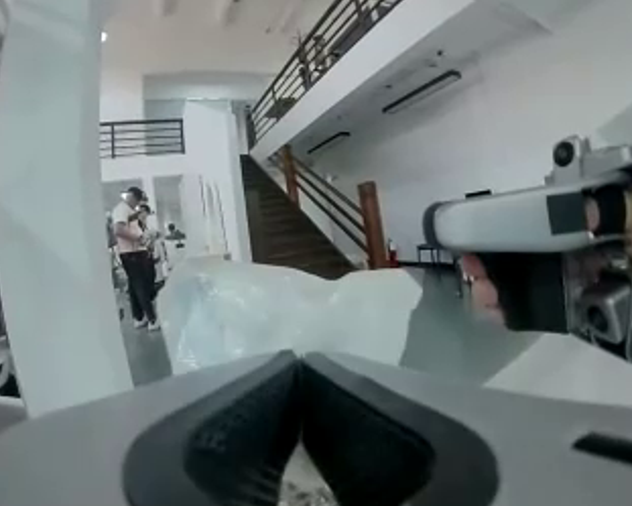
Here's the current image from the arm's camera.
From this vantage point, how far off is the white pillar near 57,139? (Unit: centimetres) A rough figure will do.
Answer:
50 cm
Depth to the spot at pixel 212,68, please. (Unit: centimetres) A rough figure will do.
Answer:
546 cm
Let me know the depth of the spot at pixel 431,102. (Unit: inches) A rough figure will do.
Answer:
139 in
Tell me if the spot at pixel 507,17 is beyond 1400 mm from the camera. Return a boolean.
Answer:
true
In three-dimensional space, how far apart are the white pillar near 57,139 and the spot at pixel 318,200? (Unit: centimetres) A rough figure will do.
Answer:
402 cm
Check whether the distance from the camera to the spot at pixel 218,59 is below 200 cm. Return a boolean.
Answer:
false
